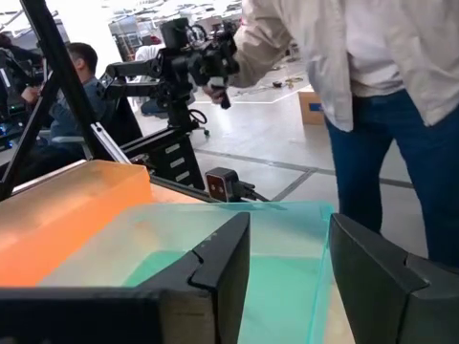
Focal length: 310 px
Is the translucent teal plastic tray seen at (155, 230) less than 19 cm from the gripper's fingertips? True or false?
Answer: False
